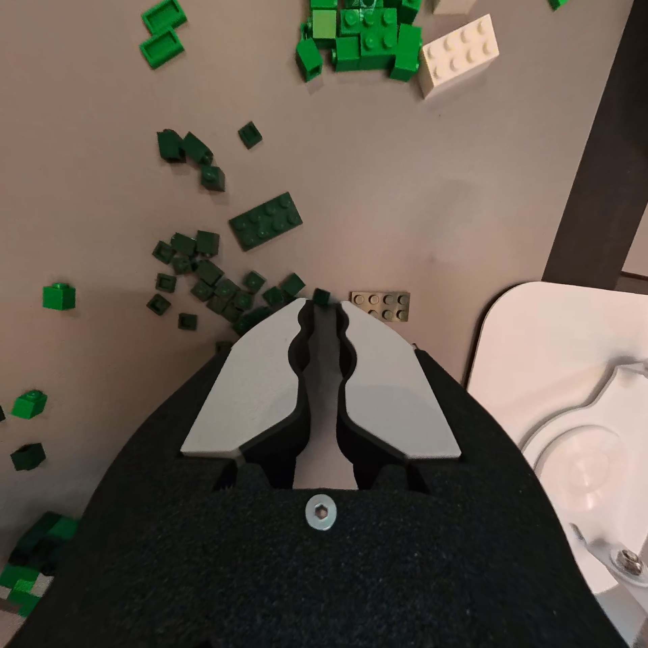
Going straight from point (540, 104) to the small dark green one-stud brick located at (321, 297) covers 6 inches.
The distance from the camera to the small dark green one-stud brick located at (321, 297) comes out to 6 inches.
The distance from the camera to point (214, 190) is 5 inches.
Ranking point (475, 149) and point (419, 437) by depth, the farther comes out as point (475, 149).
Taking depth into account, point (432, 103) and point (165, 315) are 7 inches apart.
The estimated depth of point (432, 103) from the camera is 5 inches.
